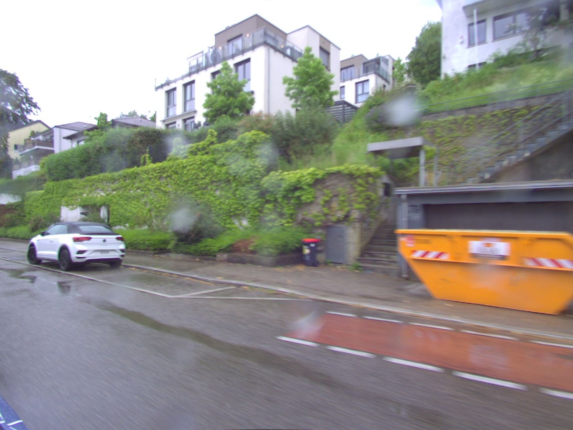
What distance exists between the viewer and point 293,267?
1091 centimetres

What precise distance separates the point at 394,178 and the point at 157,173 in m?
11.3

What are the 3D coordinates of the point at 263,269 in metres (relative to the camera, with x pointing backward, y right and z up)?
(-10.63, -0.70, -1.58)

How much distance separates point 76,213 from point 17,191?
34.8ft

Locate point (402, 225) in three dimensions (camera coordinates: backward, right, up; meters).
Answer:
(-12.20, 3.87, -0.33)

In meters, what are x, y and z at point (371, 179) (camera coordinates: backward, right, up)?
(-11.57, 2.69, 1.11)

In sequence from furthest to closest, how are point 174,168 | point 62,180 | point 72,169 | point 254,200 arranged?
1. point 62,180
2. point 72,169
3. point 174,168
4. point 254,200

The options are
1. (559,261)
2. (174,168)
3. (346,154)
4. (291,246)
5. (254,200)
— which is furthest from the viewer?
(174,168)

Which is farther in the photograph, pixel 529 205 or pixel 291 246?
pixel 291 246

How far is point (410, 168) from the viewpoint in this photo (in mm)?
15125

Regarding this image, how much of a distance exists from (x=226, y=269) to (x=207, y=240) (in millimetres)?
2365

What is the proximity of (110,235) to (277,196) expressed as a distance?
229 inches

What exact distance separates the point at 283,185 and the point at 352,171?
9.07ft

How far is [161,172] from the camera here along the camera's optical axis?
57.5 ft

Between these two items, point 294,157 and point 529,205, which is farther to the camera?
point 294,157

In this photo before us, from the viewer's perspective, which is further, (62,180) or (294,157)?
(62,180)

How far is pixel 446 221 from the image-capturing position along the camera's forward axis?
991cm

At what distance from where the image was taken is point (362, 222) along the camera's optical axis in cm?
1132

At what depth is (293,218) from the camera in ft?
42.2

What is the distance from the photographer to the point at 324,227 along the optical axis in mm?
11951

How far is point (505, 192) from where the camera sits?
28.7 feet

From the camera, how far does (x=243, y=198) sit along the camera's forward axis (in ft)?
45.4

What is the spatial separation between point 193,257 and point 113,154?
11457 mm
